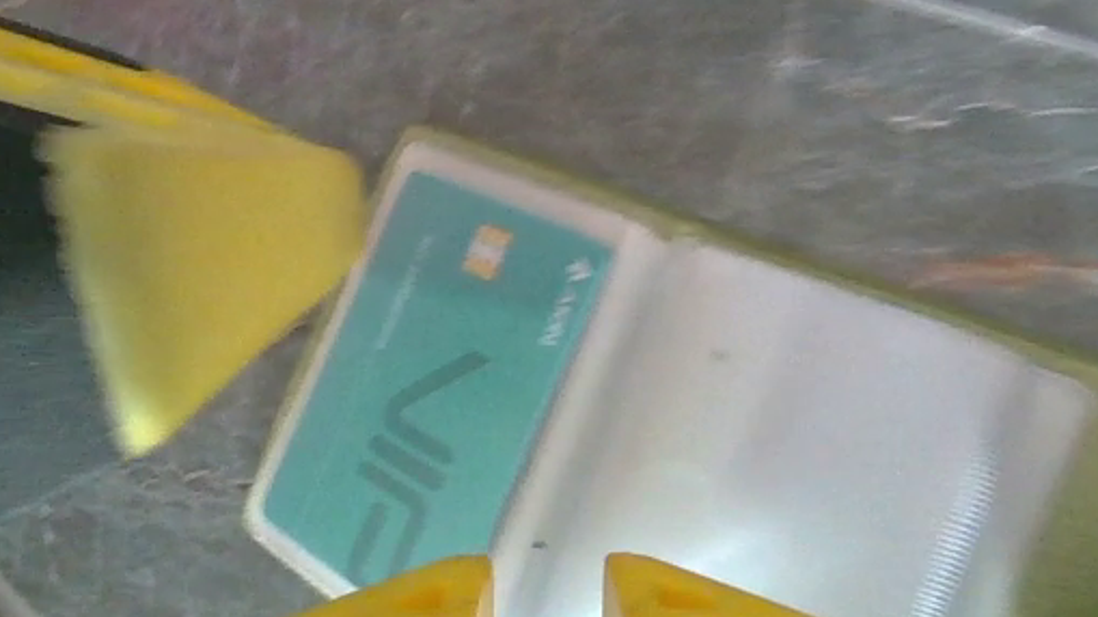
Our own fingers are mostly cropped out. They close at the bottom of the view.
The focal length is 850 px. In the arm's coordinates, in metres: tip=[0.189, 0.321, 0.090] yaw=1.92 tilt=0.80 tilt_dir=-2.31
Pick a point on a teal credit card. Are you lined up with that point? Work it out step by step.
Teal credit card: pixel (460, 328)
Where the gripper would land if it went straight down: (704, 550)
Gap right in the picture ≈ -0.050 m
Gap up in the picture ≈ 0.044 m
Picture right, in the arm's axes = (cos(yaw), sin(yaw)) = (cos(1.92), sin(1.92)) = (-0.342, 0.940)
Picture up, in the arm's axes = (-sin(yaw), cos(yaw)) = (-0.940, -0.342)
Move = gap right × picture right + gap up × picture up = -0.050 × (-0.342, 0.940) + 0.044 × (-0.940, -0.342) = (-0.024, -0.062) m
Goal = tip + move = (0.189, 0.321) + (-0.024, -0.062) = (0.165, 0.259) m
Length of the move = √((-0.024)² + (-0.062)²) = 0.066 m
Lined up (within 0.02 m)? 0.066 ≥ 0.02, so no
